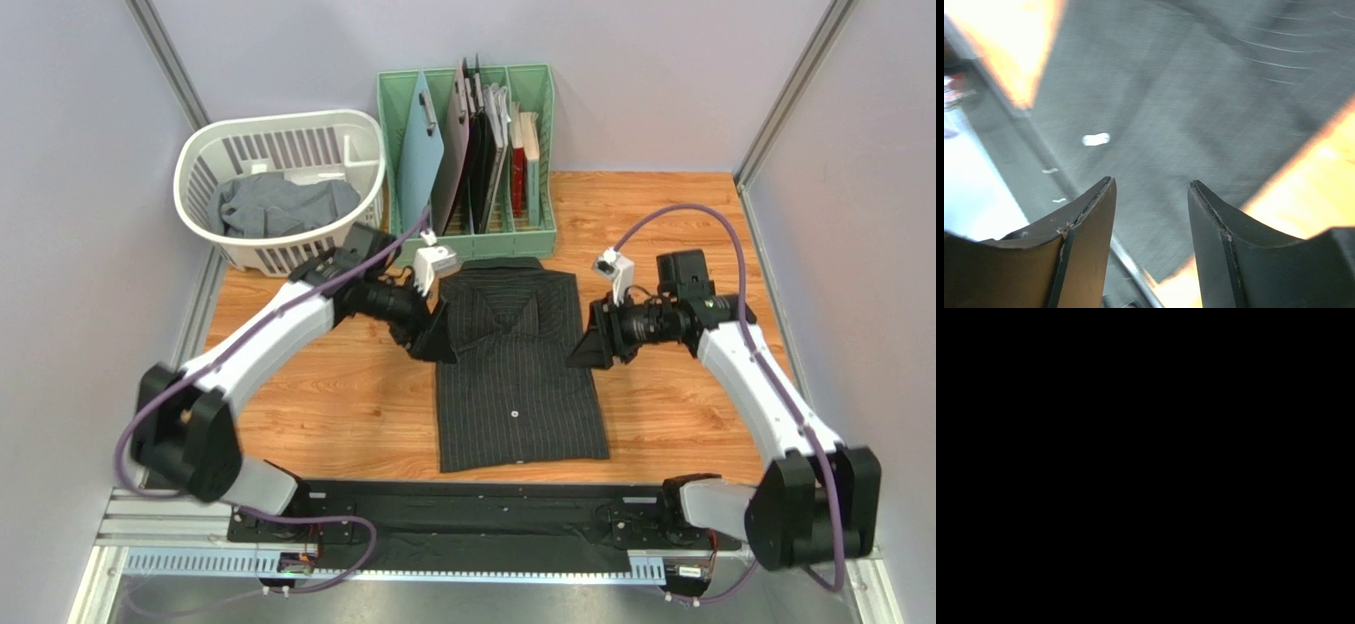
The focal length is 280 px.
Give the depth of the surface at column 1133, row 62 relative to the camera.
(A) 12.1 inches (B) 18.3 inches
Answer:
A
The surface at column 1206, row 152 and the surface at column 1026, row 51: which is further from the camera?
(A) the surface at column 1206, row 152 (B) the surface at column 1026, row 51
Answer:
B
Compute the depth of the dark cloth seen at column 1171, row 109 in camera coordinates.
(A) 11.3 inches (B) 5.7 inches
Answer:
A
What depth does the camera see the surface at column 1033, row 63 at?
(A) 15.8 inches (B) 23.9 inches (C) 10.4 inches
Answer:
A
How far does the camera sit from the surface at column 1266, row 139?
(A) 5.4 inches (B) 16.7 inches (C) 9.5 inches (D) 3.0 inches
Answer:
C
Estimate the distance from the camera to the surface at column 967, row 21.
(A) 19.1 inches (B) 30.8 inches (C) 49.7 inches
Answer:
A
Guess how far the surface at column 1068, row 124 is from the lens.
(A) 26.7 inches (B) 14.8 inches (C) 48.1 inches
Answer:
B
